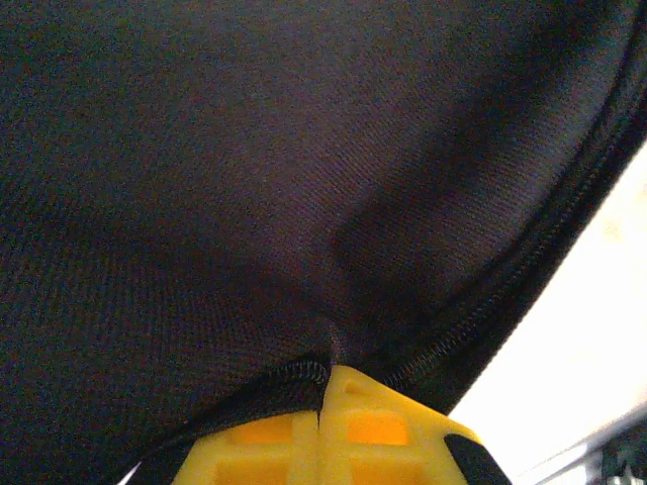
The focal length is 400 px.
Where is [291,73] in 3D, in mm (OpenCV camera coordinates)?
(-9, -65, 148)

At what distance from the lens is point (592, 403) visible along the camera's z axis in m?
0.28

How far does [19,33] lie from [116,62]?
26 mm

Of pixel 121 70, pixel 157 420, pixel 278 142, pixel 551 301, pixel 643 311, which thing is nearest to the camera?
pixel 157 420

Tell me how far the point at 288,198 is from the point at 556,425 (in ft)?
0.84

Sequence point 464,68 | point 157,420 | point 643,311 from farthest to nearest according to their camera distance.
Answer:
point 643,311, point 464,68, point 157,420

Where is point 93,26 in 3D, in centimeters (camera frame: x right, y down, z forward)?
(-7.0, -6.9, 12.4)

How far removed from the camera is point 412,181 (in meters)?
0.16

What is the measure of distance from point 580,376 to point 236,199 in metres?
0.27

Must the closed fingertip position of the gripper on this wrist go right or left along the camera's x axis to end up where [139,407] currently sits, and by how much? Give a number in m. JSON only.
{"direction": "left", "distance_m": 0.030}

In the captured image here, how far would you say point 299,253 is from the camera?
14.5cm

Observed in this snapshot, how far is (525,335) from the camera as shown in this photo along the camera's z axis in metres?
0.24

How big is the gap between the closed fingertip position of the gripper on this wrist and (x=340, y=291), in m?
0.05

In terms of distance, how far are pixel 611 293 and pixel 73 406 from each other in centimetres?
31.9

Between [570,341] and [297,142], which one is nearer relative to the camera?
[297,142]

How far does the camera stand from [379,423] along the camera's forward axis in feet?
0.24

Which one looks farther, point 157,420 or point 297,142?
point 297,142

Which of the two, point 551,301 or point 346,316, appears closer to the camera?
point 346,316

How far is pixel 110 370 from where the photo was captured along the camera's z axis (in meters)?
0.07

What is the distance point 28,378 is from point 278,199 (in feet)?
0.32

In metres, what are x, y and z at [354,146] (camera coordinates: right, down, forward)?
(0.015, -0.040, 0.159)

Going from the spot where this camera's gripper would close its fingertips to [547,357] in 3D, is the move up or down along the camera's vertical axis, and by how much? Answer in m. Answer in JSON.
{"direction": "down", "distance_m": 0.038}

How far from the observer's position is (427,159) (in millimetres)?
164

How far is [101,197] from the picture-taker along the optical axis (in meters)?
0.12

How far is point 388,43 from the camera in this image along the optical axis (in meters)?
0.16

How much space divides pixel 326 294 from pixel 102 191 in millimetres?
81

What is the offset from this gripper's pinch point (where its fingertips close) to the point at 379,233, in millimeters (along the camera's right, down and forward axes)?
(23, -39, 57)
